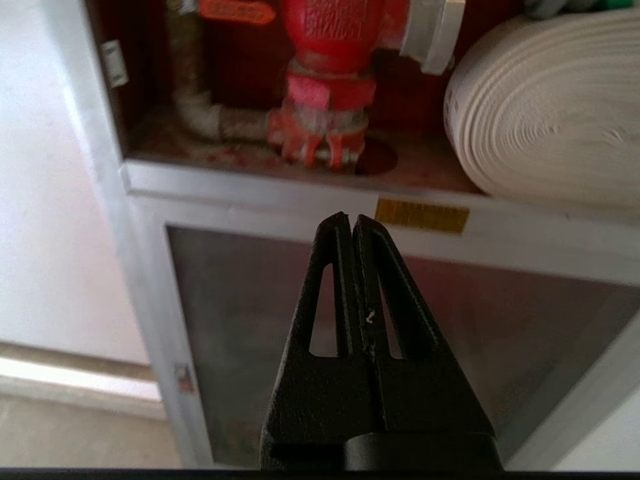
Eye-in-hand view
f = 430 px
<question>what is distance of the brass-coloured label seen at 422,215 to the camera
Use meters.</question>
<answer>0.44 m</answer>
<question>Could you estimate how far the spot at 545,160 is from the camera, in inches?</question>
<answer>17 in</answer>
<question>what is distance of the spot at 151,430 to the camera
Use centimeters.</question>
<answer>119 cm</answer>
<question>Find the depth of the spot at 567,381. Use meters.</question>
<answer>0.59 m</answer>
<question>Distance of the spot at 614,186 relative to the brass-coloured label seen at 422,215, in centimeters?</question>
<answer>19 cm</answer>
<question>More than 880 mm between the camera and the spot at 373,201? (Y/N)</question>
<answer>N</answer>
